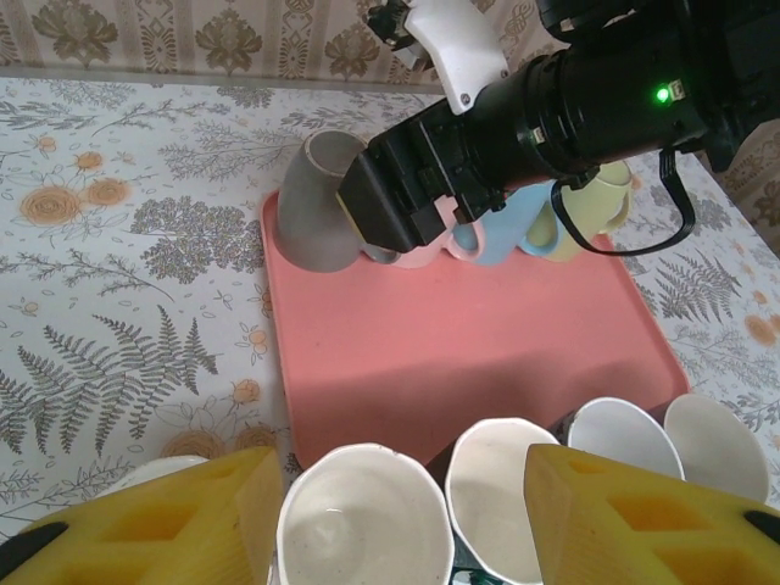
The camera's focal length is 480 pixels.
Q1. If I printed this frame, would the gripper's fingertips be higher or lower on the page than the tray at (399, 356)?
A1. Lower.

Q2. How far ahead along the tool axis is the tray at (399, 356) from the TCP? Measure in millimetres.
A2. Roughly 261 mm.

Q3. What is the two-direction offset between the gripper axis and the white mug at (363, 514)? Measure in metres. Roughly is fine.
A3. Left 0.02 m / down 0.18 m.

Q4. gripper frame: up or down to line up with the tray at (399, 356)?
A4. Down.

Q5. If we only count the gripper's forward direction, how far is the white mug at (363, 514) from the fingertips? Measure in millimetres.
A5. Roughly 137 mm.

